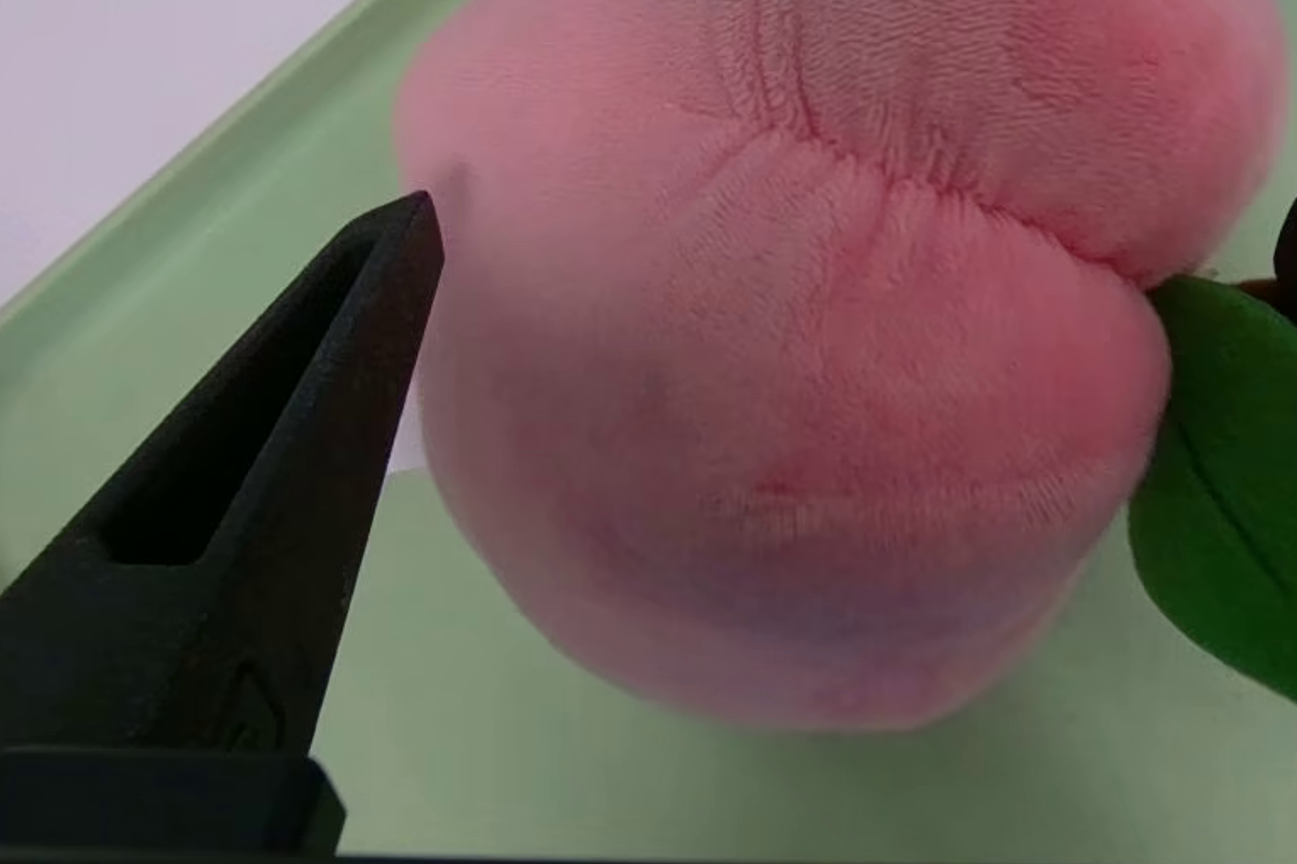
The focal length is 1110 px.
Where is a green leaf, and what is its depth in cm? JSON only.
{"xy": [1260, 516], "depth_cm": 10.7}
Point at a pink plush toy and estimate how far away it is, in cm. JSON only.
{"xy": [837, 123], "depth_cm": 10.3}
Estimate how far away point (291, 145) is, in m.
0.21
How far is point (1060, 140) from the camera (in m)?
0.10
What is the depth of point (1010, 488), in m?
0.10
